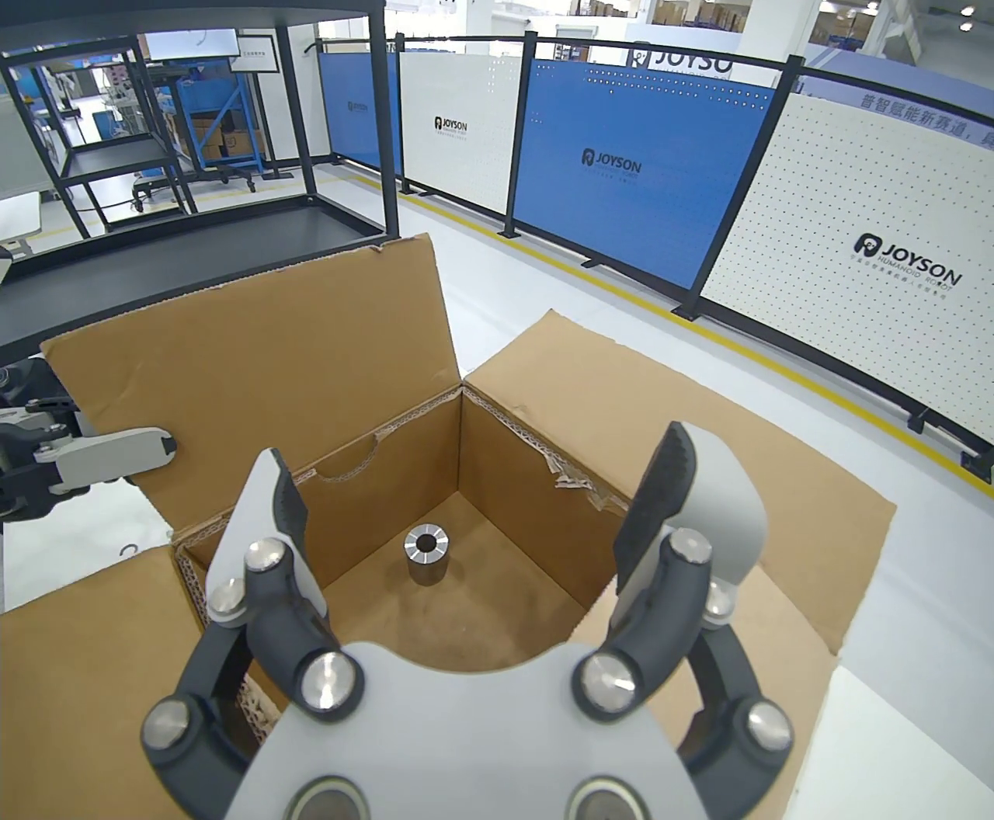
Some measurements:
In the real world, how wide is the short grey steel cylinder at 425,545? 38mm.
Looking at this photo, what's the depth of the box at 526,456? 312mm.
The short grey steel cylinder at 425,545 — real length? 56mm.
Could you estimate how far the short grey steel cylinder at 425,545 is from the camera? 352mm.
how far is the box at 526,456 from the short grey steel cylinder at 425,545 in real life 130mm.
